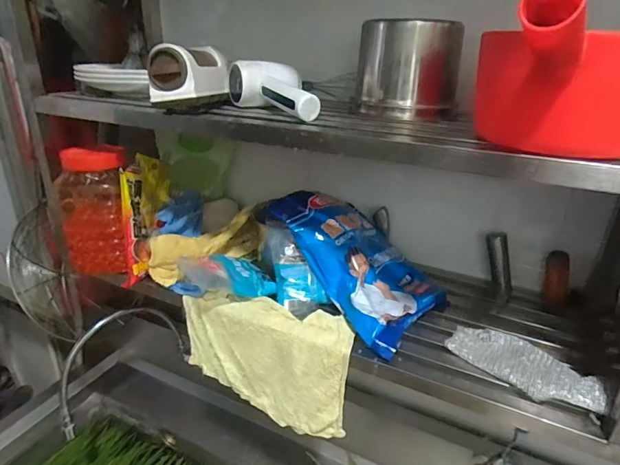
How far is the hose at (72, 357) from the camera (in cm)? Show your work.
Edge pixels: (59, 410), (178, 328)
Physical size across the line of sight ≈ 31.4 cm
Size in the image = √((178 − 59)² + (410 − 328)²) = 145 px
Focal length ≈ 410 px
Depth = focal length × physical size ÷ size in the image = 410 × 31.4 ÷ 145 = 88.8 cm
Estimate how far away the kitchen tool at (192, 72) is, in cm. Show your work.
Edge pixels: (147, 75), (228, 75)
Physical size across the line of sight ≈ 11.2 cm
Size in the image = 228 − 147 = 81 px
Depth = focal length × physical size ÷ size in the image = 410 × 11.2 ÷ 81 = 56.7 cm
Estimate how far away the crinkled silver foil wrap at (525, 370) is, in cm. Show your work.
Edge pixels: (453, 331), (606, 411)
Physical size across the line of sight ≈ 21.9 cm
Size in the image = √((606 − 453)² + (411 − 331)²) = 173 px
Depth = focal length × physical size ÷ size in the image = 410 × 21.9 ÷ 173 = 51.9 cm
